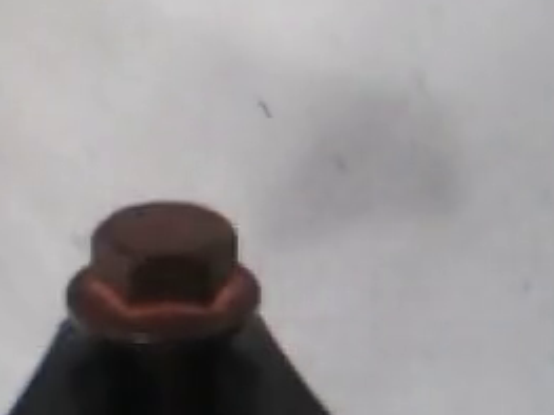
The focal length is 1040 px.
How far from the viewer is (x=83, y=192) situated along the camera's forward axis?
9.61 inches

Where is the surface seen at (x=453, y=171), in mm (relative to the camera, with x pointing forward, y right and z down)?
(246, 40, -9)

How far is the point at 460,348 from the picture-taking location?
9.61 inches

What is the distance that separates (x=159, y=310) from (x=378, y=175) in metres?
0.150

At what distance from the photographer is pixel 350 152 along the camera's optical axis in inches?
9.66

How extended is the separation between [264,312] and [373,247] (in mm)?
29

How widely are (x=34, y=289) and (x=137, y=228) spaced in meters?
0.147

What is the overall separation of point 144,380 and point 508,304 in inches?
6.20

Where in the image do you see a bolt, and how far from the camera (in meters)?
(163,270), 0.100 meters

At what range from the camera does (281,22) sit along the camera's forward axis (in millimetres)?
246

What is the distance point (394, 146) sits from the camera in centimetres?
24.6

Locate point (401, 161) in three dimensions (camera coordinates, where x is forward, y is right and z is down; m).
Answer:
(0.246, 0.028, -0.011)

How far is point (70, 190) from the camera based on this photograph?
0.244 meters

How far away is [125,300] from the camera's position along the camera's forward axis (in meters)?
0.101

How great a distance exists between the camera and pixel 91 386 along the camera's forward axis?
0.097m
